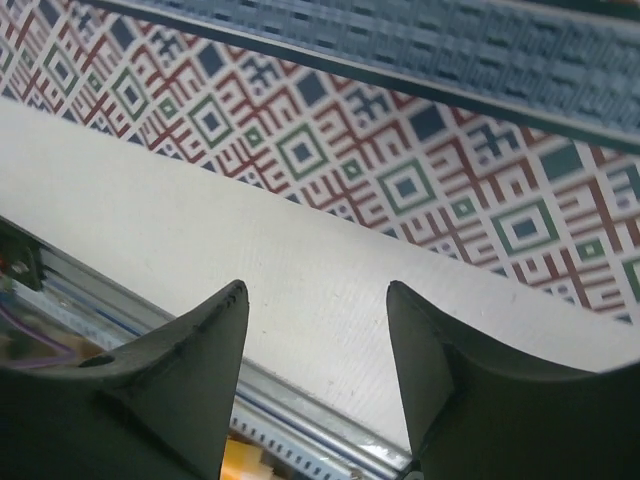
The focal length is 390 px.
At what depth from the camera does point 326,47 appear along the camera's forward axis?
188 mm

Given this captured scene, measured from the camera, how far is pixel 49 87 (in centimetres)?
27.6

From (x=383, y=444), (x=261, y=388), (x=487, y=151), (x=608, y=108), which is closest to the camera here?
(x=608, y=108)

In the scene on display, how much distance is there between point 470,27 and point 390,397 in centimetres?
24.2

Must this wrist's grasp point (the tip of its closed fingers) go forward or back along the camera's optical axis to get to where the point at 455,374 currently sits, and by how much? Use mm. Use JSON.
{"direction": "back", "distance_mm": 73}

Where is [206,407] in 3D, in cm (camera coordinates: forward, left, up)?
(9.7, 2.9, -4.1)

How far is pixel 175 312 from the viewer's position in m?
0.35

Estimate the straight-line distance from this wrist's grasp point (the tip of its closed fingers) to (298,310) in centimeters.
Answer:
13.8

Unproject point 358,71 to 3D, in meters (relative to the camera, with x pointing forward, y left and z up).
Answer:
(0.188, -0.018, 0.083)

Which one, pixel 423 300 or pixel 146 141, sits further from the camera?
pixel 146 141

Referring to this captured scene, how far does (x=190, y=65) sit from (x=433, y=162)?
0.484 ft

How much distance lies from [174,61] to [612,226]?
9.63 inches

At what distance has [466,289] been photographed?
221 mm

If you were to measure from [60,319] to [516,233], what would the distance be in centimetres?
48.2

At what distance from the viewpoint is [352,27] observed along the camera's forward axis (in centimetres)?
17.9

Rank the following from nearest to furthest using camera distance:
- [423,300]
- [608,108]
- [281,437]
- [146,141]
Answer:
[423,300] < [608,108] < [146,141] < [281,437]

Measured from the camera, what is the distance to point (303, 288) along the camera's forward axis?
271 mm

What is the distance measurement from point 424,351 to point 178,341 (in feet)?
0.20

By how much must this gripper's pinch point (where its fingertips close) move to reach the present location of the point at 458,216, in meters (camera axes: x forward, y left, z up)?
(0.053, -0.073, 0.031)

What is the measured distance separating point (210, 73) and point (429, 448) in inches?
8.35

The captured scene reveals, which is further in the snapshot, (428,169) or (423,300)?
(428,169)

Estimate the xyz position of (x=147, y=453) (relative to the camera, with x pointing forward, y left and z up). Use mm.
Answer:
(68, 31, -37)

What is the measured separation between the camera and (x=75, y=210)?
1.097ft

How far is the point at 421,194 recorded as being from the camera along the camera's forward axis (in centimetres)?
20.5

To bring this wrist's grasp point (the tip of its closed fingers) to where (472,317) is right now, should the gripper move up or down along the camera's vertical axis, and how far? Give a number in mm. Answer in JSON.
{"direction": "down", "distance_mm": 26}

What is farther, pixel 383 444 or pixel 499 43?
pixel 383 444

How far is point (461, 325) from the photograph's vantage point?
0.323 feet
